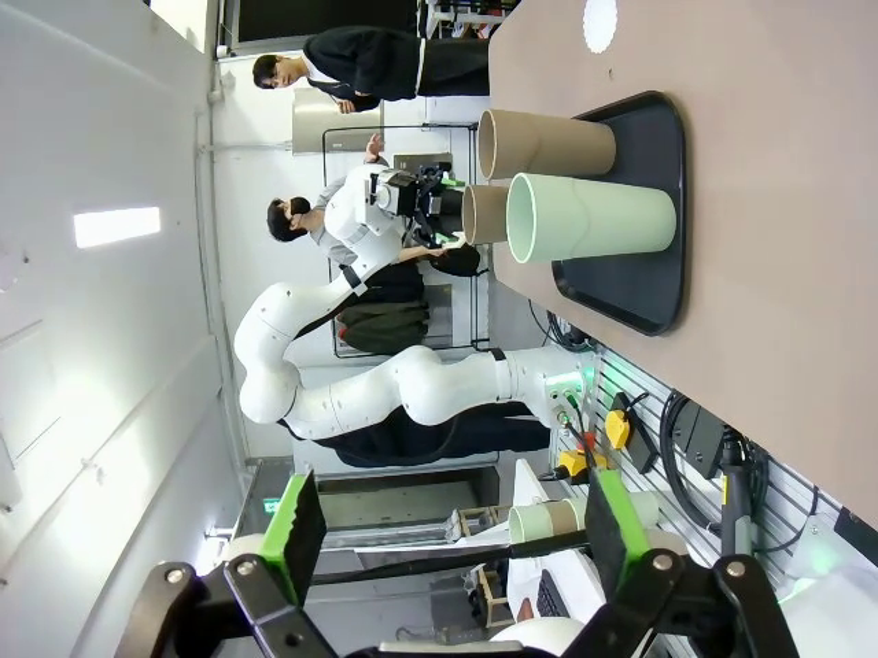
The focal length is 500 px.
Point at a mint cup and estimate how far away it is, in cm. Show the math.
Position in the image: (590, 218)
Edges: (590, 181), (590, 257)
Span in pixels = 257 - 181 = 76 px
Real span ~ 7.2 cm
Depth = focal length * real span / span in pixels = 500 * 7.2 / 76 = 47.4 cm
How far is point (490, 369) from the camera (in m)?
1.050
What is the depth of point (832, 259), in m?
0.268
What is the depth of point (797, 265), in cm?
30.4
